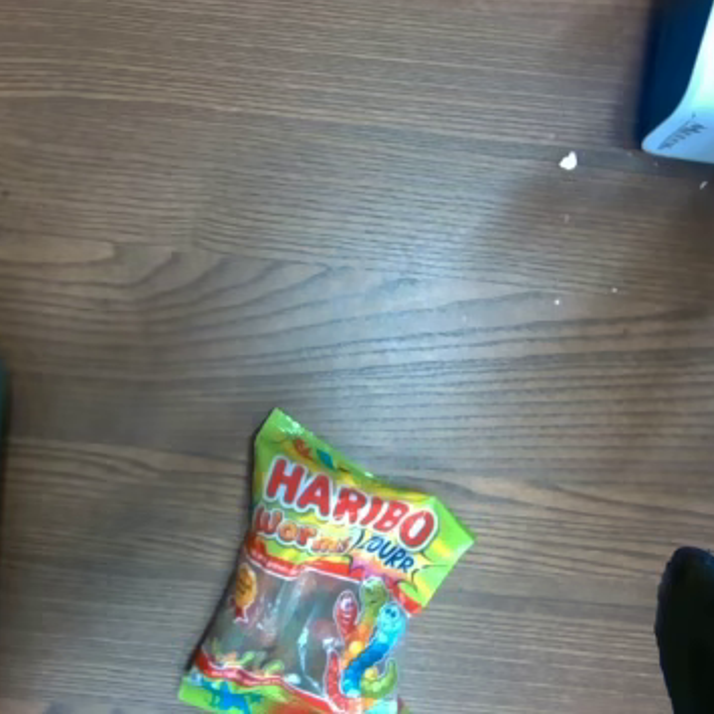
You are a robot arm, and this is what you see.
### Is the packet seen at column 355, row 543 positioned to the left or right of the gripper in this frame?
From what I can see, right.

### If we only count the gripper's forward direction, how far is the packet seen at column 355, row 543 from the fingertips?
Estimated 21.8 cm.

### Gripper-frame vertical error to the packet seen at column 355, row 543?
Move 19.0 cm down.

